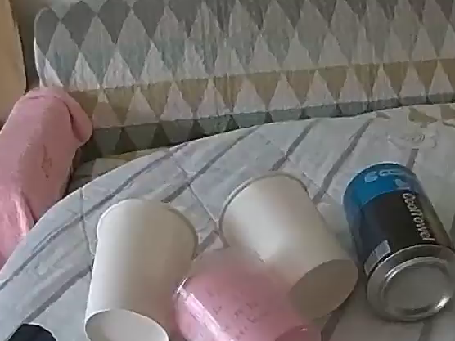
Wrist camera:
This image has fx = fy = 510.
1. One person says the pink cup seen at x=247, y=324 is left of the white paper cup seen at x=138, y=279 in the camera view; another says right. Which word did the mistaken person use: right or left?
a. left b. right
a.
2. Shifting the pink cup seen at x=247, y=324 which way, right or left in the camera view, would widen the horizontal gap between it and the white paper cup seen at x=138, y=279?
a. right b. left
a.
